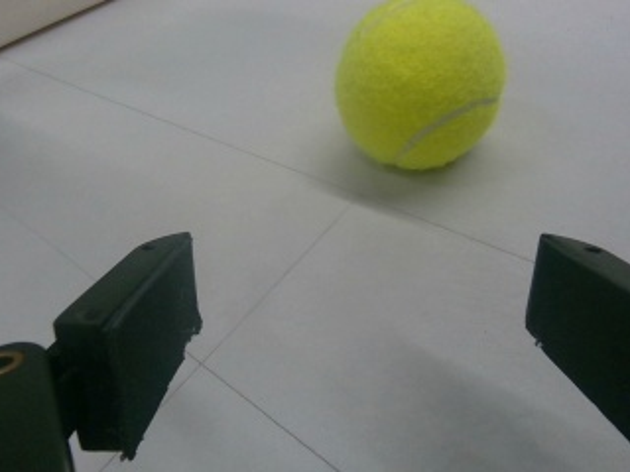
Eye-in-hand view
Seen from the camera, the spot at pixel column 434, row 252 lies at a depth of 16 cm.
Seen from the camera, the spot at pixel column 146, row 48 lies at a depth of 33 cm.
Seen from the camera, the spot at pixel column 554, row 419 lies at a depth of 11 cm.
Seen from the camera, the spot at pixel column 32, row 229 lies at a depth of 20 cm.
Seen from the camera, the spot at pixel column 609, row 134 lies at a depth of 19 cm.
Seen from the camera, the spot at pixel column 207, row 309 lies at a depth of 15 cm.
